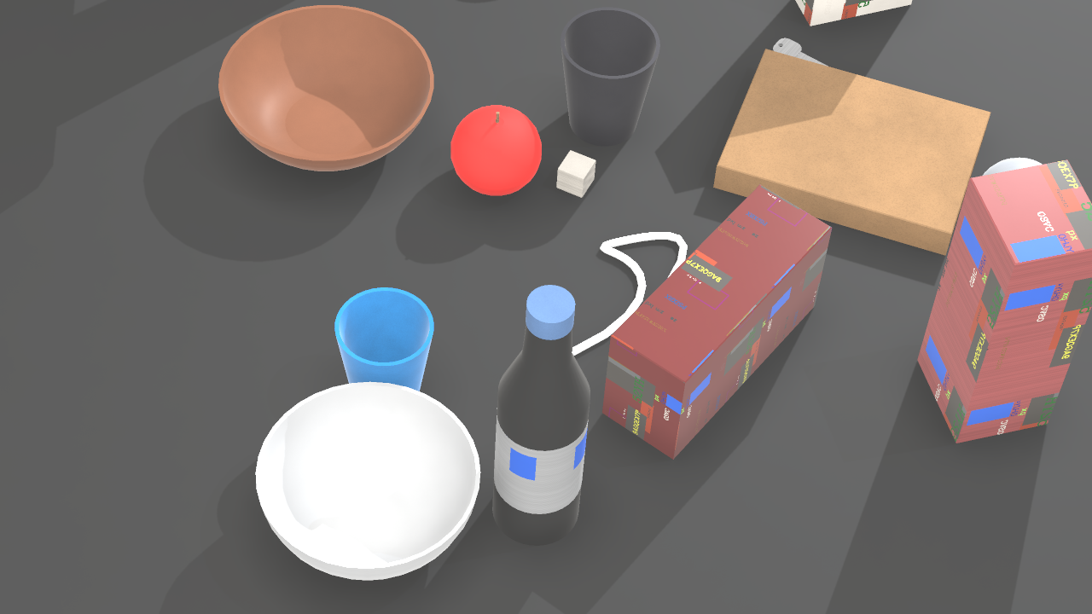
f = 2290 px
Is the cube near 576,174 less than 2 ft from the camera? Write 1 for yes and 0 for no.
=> 0
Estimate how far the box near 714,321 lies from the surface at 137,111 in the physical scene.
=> 1.7 ft
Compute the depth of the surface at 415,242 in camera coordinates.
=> Around 5.7 ft.
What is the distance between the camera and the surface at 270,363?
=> The camera is 5.4 ft from the surface at 270,363.
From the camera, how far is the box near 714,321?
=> 5.2 ft, roughly.
